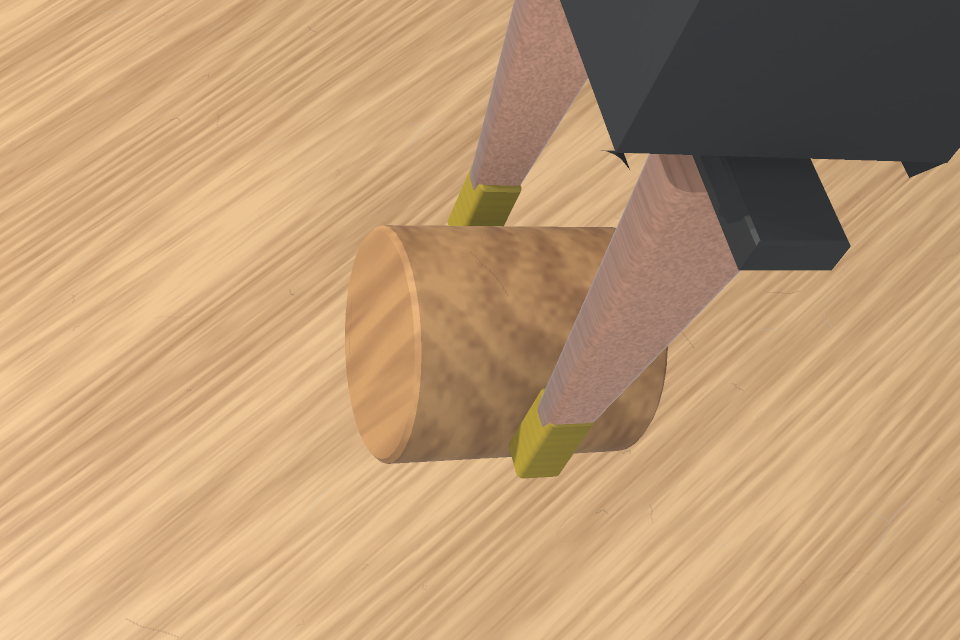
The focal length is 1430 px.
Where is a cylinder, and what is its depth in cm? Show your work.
Pixel: (472, 338)
Endpoints: (478, 458), (480, 226)
Size in pixels = √((480 − 478)² + (458 − 226)²) = 232 px
Real size ≈ 4.2 cm
Depth = focal length × real size ÷ size in pixels = 1430 × 4.2 ÷ 232 = 25.9 cm
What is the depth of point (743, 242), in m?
0.177
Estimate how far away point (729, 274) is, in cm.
20.6
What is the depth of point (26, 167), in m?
0.503
